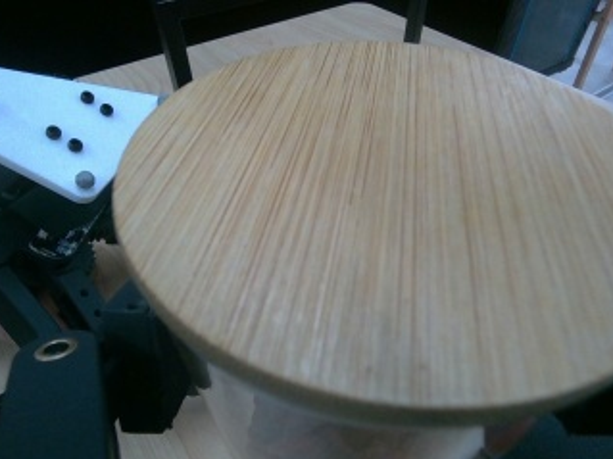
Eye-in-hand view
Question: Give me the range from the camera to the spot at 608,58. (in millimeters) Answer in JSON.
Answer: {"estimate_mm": 1930}

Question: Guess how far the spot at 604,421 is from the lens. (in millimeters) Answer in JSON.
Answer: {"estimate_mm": 74}

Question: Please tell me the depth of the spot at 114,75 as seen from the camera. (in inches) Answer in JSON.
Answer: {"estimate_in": 17.7}

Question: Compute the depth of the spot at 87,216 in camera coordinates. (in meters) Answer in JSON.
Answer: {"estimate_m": 0.175}

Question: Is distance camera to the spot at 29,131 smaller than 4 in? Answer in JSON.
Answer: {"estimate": false}

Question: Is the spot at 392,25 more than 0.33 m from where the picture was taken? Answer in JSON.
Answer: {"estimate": true}

